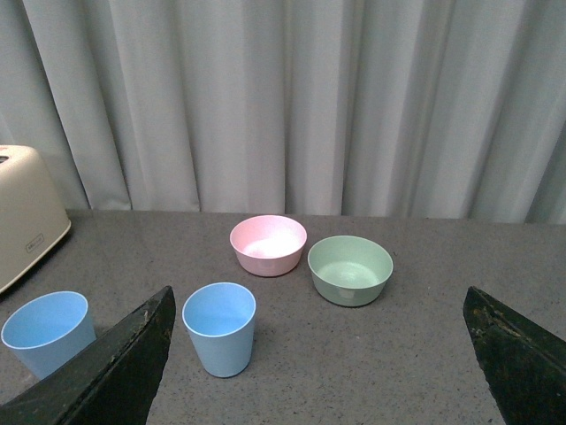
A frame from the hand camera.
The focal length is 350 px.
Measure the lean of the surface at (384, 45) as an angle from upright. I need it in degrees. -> About 4 degrees.
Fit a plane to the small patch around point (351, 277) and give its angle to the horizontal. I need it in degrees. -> About 12 degrees.
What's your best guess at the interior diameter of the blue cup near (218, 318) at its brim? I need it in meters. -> About 0.073 m.
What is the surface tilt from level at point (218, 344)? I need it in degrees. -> About 83 degrees.
